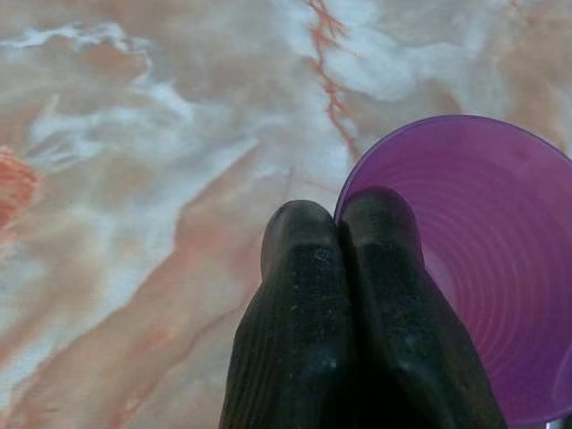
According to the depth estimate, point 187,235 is 201mm from the camera.
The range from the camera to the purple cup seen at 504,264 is 137mm.
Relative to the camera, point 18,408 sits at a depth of 168mm.
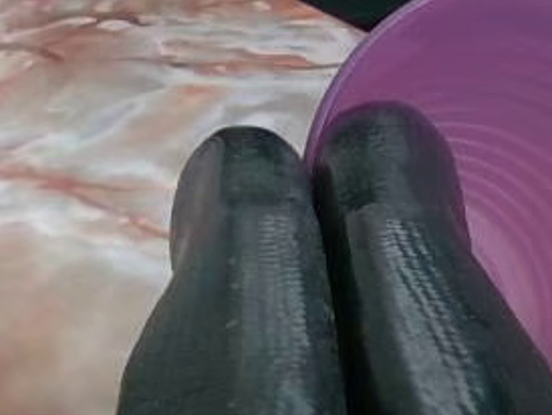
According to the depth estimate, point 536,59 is 135mm from the camera.
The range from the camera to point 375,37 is 116mm.
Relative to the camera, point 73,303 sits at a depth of 302mm.
